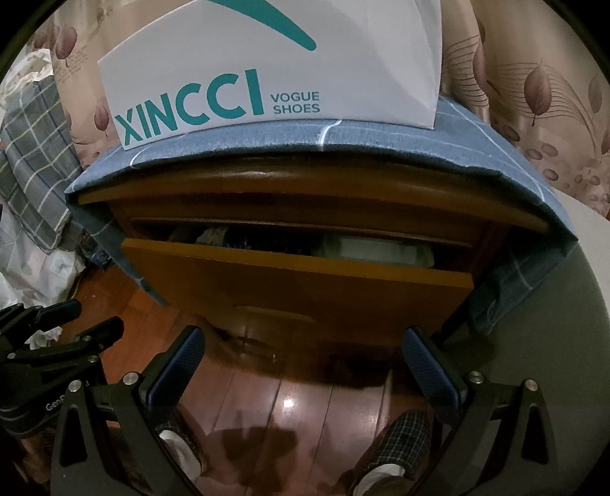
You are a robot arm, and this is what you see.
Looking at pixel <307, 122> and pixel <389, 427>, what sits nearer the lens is pixel <307, 122>.
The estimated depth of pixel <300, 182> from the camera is 13 cm.
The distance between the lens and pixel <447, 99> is 24 cm.
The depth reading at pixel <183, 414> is 41 cm.
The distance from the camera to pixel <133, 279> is 33 cm.
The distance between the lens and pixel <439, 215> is 15 cm.
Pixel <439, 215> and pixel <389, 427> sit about 43 cm from each other.
